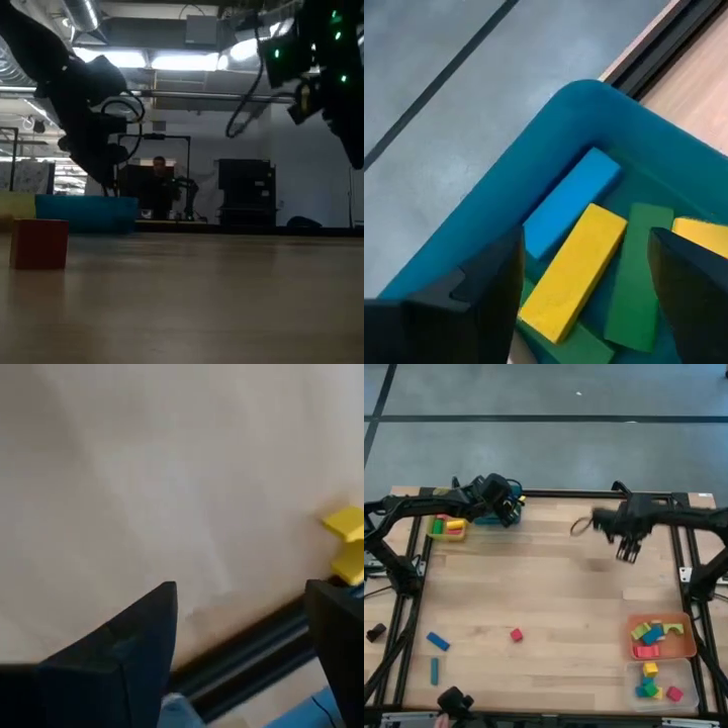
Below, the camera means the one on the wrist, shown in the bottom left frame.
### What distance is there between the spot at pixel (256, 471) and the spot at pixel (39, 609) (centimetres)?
Around 17.7 cm

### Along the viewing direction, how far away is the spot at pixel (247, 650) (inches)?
Around 11.9 in

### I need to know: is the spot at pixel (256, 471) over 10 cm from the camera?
Yes

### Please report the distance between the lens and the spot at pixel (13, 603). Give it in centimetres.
Around 21.9 cm

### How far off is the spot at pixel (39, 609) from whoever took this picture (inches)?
Around 9.0 in

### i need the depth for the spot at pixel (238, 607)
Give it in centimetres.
Around 28.7 cm

